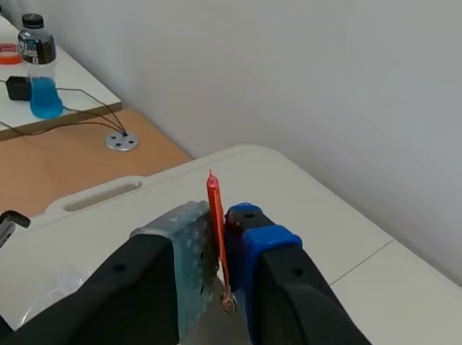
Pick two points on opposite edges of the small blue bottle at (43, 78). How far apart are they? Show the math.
Actual span ~ 22.5 cm
Endpoints: (31, 14), (51, 117)
Span in pixels = sqrt((51 - 31)**2 + (117 - 14)**2) = 105 px
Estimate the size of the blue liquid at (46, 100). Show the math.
Actual span ~ 9.1 cm
Endpoints: (46, 77), (46, 117)
Span in pixels = 117 - 77 = 40 px
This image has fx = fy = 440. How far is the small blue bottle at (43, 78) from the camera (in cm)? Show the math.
Depth = focal length * actual span / span in pixels = 440 * 22.5 / 105 = 94.3 cm
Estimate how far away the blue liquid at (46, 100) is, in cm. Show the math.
Depth = focal length * actual span / span in pixels = 440 * 9.1 / 40 = 100.1 cm
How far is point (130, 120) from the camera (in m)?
1.088
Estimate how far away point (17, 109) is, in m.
1.015
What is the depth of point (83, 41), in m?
1.179
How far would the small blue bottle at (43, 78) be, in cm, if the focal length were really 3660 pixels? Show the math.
Depth = focal length * actual span / span in pixels = 3660 * 22.5 / 105 = 784.3 cm
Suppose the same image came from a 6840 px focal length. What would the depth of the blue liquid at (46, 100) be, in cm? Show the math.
Depth = focal length * actual span / span in pixels = 6840 * 9.1 / 40 = 1556.1 cm
